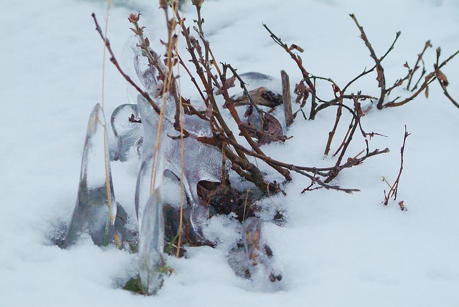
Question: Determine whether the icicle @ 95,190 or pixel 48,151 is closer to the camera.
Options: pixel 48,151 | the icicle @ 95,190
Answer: the icicle @ 95,190

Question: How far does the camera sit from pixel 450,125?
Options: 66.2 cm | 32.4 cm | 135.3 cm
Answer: 66.2 cm

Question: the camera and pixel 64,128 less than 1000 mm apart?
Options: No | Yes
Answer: Yes

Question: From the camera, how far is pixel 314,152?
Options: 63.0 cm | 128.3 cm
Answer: 63.0 cm

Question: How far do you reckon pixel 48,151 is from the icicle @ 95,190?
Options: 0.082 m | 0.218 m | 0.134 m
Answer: 0.134 m

